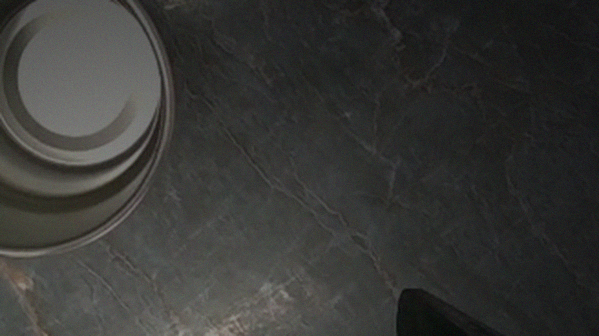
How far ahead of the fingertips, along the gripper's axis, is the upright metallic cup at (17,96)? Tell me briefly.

Around 0.114 metres forward.

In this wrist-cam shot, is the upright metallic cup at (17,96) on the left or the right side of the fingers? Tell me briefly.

I'd say left.

